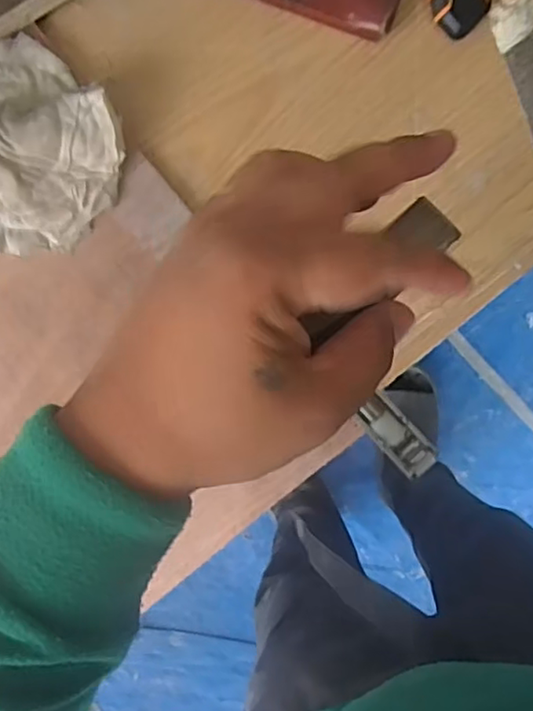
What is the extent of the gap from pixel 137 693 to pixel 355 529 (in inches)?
22.86

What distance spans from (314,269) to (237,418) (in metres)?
0.050

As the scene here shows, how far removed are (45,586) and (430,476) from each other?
0.948 m

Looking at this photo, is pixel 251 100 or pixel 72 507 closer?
pixel 72 507

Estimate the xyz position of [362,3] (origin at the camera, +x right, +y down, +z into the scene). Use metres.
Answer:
(0.077, -0.287, 0.533)

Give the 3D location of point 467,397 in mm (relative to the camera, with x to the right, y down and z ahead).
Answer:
(385, 84, 1217)

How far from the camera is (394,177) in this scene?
0.726 feet

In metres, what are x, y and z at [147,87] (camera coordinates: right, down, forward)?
(-0.103, -0.229, 0.541)

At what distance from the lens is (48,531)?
18.6 centimetres

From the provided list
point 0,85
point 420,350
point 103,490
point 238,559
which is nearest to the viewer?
point 103,490

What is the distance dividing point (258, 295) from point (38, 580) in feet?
0.362

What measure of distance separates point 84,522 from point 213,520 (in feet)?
1.288

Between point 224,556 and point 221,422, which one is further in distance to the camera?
point 224,556

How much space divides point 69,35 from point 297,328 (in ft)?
1.505

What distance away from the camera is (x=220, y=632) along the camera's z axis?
4.032 feet

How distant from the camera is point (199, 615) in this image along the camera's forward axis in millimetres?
1237

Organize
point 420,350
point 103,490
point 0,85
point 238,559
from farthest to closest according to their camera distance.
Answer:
point 238,559 > point 420,350 > point 0,85 > point 103,490

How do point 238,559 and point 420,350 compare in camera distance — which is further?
point 238,559

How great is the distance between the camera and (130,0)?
0.535 meters

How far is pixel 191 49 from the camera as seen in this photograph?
54.3 cm

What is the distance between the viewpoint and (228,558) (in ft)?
4.009

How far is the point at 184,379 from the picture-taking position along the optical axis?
188 millimetres

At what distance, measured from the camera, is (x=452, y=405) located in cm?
122.3
